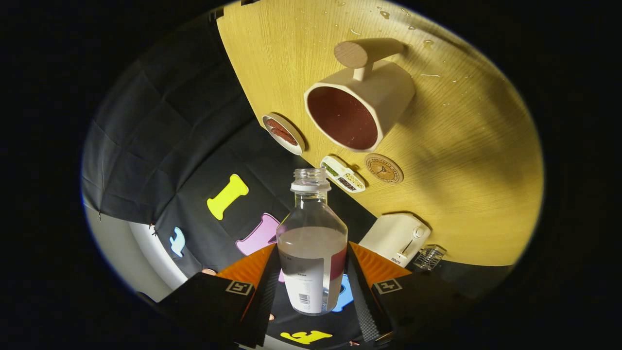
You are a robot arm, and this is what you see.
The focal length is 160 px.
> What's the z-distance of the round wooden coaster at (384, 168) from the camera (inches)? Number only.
12.5
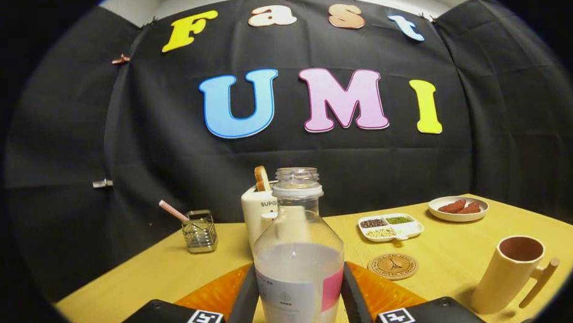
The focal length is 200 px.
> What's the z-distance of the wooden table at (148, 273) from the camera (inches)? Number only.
12.5
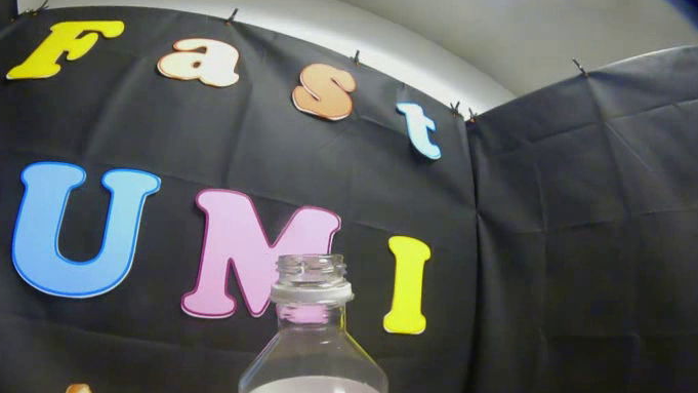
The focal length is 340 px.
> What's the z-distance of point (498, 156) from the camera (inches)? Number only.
51.9
